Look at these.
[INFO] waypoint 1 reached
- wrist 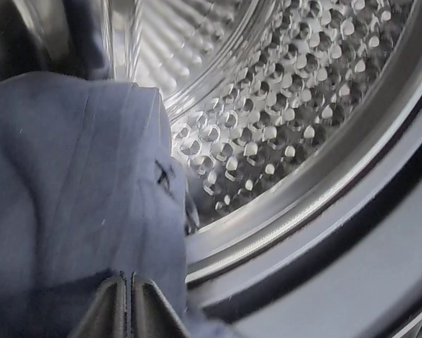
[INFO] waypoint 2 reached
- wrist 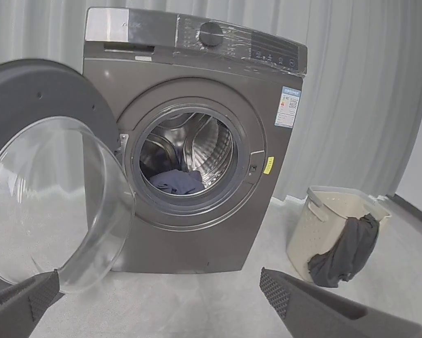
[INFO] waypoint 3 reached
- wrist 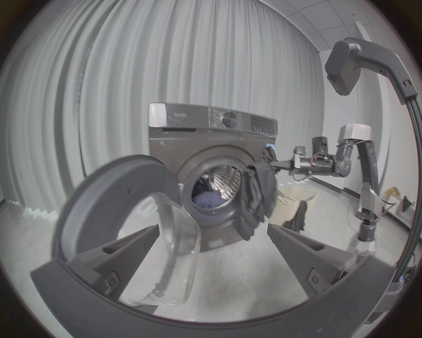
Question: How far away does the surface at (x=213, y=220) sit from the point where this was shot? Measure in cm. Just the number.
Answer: 57.1

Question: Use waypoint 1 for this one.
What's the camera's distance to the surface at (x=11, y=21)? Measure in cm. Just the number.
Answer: 15.4

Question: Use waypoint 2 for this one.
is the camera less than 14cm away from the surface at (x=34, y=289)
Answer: yep

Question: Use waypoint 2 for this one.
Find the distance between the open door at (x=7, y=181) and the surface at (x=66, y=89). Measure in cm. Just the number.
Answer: 16.0

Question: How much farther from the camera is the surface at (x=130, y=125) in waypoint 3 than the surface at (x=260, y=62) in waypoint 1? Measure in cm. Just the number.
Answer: 46.5

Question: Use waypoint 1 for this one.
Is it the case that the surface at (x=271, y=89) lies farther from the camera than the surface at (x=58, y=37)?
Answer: yep

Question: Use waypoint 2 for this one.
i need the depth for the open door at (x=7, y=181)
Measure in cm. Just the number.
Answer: 17.9

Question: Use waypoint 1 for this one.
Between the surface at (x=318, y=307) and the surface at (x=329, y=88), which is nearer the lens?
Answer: surface at (x=318, y=307)

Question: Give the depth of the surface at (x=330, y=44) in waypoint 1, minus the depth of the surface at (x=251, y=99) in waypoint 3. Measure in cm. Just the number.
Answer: -78.1

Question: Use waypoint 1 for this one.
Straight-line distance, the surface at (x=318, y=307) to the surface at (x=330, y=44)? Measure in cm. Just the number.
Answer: 21.4

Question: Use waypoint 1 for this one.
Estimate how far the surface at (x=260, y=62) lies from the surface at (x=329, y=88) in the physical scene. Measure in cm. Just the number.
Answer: 8.5

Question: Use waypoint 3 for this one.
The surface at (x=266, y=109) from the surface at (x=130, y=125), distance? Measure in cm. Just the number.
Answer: 132.1

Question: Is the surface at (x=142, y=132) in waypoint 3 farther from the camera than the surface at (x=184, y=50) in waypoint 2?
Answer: yep

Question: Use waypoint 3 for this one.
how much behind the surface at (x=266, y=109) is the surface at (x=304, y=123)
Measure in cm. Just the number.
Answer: 26.8

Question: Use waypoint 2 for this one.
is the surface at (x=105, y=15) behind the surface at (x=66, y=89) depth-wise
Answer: yep

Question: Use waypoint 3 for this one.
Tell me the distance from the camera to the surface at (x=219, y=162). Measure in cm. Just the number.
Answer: 47.4

